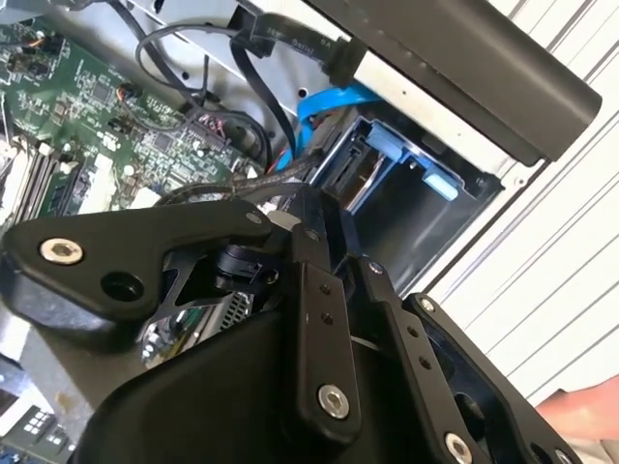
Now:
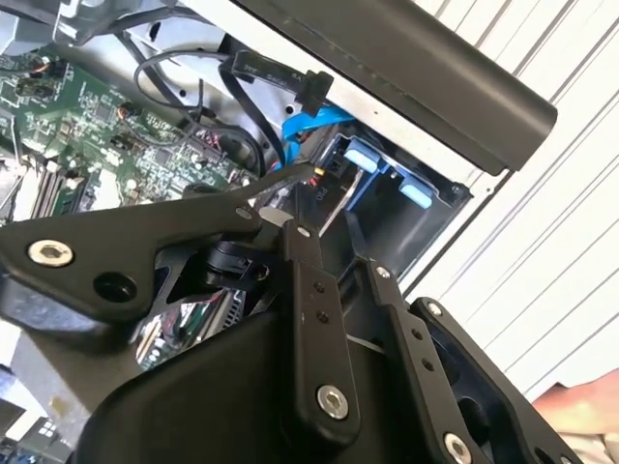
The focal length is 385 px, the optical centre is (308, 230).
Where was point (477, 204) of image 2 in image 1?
[508, 197]
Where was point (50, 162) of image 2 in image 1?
[43, 145]
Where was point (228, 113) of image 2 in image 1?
[233, 98]
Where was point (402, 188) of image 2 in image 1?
[426, 178]
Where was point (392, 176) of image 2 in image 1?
[411, 166]
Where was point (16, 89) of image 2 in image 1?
[8, 64]
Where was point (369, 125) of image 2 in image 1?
[397, 106]
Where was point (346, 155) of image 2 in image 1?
[368, 140]
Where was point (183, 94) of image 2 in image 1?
[186, 76]
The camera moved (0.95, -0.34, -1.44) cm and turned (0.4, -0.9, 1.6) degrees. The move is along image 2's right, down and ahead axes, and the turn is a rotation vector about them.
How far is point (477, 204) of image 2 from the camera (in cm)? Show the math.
Match in image 1: (508, 197)
Lens distortion: small
With the camera's turn undone = (508, 197) rotated by (-0.4, 0.9, -1.6) degrees = (515, 194)
Disparity in x = 515 - 477 = 38 px
Pixels from centre = 515 - 308 = 207 px
Depth = (focal length * move right - pixels from centre * move ahead) / disparity = (385 * 0.95 - 207 * (-1.44)) / 38 = (365.75 - (-298.08)) / 38 = 663.83 / 38 = 17.5 cm
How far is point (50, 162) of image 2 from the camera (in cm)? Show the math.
Match in image 1: (43, 145)
Lens distortion: small
With the camera's turn undone = (43, 145) rotated by (-0.4, 0.9, -1.6) degrees = (50, 156)
Disparity in y = 156 - 162 = -6 px, too small to triangulate
Depth ≈ 32.5 cm
